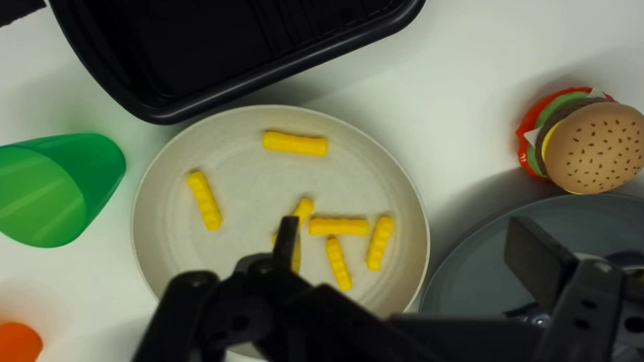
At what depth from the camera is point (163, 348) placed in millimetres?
85

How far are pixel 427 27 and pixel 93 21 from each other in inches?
9.45

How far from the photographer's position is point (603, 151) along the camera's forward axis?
248mm

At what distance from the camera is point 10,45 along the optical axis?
0.303 metres

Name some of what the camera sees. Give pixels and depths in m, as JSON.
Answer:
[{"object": "black shallow dish", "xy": [226, 44], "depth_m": 0.294}, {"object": "toy burger", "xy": [596, 147], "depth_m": 0.248}, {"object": "green cup", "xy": [59, 189], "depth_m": 0.320}, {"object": "pale light-grey plate", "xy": [242, 184], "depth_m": 0.338}, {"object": "darker grey plate", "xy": [477, 277], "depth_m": 0.359}]

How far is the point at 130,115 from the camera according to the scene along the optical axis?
321 millimetres

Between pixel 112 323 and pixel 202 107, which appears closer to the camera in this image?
pixel 202 107

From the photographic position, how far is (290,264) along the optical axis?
126 millimetres

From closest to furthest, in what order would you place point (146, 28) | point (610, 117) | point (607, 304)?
point (607, 304) → point (610, 117) → point (146, 28)

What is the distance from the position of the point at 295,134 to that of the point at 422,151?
108 millimetres

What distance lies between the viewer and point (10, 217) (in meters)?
0.284

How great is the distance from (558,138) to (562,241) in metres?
0.128

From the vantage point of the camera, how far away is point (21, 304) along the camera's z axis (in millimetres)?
404

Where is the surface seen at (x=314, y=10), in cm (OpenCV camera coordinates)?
(-0.6, -12.5, 28.1)

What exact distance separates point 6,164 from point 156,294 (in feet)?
0.530

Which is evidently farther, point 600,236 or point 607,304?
point 600,236

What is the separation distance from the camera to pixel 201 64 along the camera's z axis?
301mm

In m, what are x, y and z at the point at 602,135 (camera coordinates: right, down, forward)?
(0.182, -0.030, 0.246)
